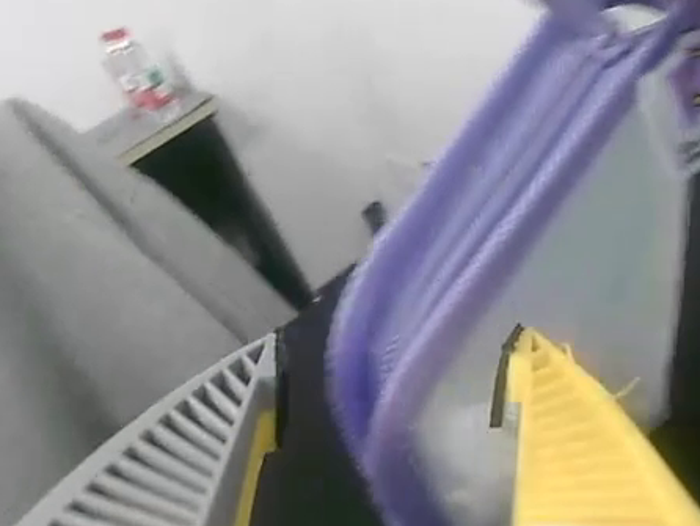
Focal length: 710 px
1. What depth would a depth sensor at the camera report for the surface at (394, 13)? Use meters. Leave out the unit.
1.21
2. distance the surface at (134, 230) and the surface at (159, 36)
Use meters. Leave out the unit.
1.00
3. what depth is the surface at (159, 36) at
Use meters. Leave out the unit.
1.52
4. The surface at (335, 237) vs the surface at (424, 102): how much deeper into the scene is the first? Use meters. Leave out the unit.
0.42
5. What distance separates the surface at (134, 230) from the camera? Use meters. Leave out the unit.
0.65
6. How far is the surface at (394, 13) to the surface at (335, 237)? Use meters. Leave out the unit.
0.65
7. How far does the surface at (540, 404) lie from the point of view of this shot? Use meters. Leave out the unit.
0.10
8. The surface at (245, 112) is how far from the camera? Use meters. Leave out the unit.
1.61
